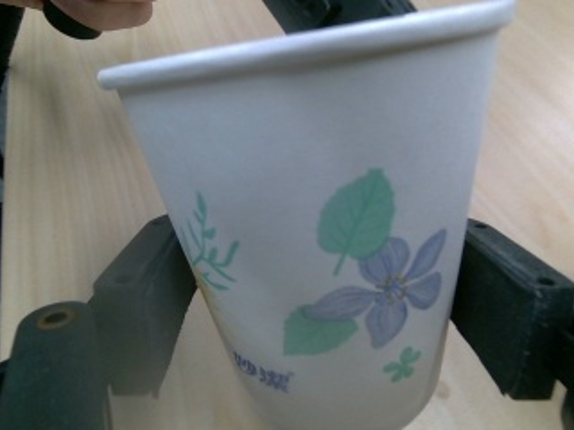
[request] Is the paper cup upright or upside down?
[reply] The cup is upright, tilted a little, with its rim at the top.
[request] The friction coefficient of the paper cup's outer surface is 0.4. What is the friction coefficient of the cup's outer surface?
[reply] 0.4
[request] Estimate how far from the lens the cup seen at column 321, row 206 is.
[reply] roughly 2.1 inches
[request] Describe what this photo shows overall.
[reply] A white paper cup printed with a purple flower and green leaves sits between two dark gripper jaws. Behind it is a light wood-grain surface, with part of a hand and some dark objects near the top edge.
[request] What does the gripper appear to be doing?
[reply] Gripping a paper cup
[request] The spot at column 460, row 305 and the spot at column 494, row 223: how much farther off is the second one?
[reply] roughly 4.2 inches
